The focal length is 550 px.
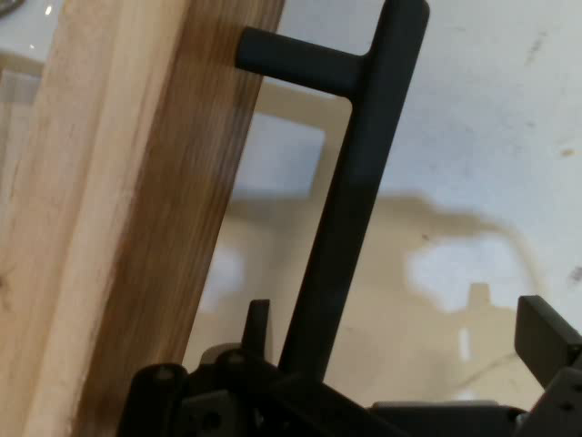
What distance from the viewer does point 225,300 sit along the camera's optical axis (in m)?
0.247

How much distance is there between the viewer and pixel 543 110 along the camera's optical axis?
23.8cm

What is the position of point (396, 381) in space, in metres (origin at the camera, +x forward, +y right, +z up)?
(0.239, 0.045, -0.071)

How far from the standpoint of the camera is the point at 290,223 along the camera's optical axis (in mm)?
246

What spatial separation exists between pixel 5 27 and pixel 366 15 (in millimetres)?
163

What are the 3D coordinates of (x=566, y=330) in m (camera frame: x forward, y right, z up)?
(0.145, 0.072, -0.030)

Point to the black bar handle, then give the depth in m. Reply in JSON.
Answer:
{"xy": [359, 191], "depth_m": 0.146}

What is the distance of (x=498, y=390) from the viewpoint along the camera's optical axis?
236 mm

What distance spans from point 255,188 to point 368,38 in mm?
84

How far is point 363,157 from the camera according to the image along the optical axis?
0.145m

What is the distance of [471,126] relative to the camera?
0.787 feet

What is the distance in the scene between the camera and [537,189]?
9.33 inches

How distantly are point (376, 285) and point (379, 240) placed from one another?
0.020 m

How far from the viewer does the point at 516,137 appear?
9.37 inches

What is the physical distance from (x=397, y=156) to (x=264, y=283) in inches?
3.22
